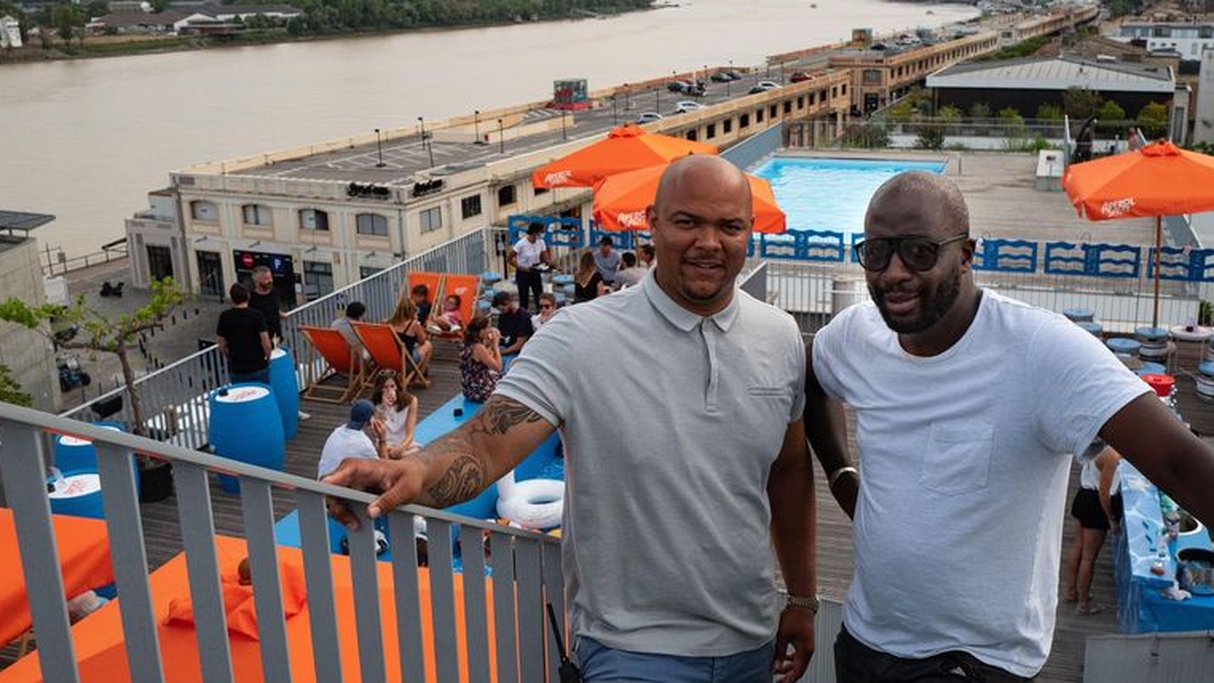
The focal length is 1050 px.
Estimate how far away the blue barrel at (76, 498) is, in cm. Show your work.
Opposite edges: (48, 495), (103, 495)
True size ≈ 27.8 cm
Size in pixels = 103 - 48 = 55 px
Distance from the camera = focal length × true size / size in pixels = 1050 × 27.8 / 55 = 530.7 cm
